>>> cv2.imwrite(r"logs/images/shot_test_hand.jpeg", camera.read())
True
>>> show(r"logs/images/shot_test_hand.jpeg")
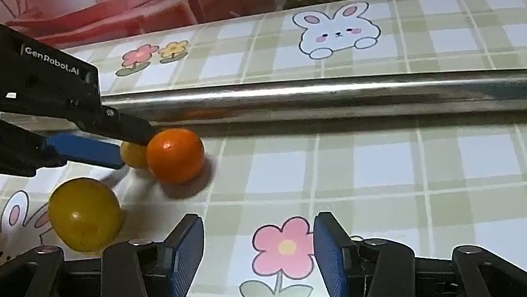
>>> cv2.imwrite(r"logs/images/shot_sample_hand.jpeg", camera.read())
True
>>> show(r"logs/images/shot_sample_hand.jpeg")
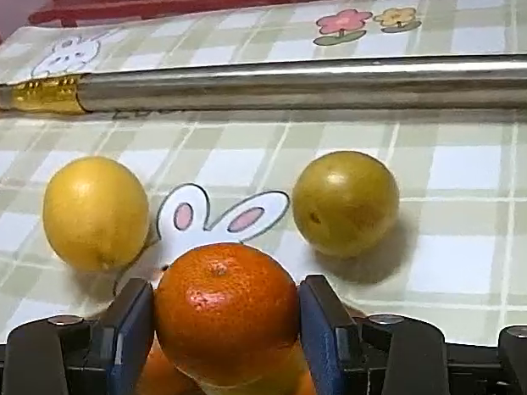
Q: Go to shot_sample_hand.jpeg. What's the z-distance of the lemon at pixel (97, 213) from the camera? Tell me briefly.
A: Its depth is about 10.9 inches.
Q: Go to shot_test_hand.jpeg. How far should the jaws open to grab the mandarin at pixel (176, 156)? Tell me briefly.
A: I'd put it at 1.6 inches.
